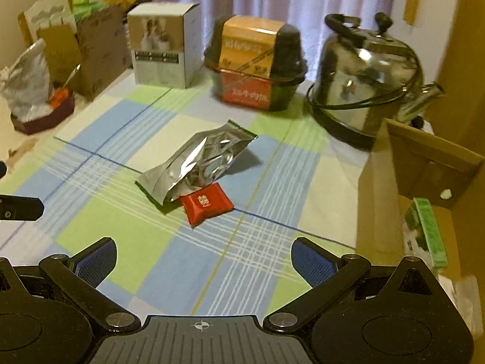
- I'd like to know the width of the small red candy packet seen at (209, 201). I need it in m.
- 0.042 m
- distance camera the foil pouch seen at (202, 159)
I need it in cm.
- 39.7 cm
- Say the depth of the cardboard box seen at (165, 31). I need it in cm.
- 53.0 cm
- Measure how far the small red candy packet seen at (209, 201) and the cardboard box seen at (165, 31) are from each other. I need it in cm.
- 37.9 cm
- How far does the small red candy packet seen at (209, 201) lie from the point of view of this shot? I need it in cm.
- 38.4 cm
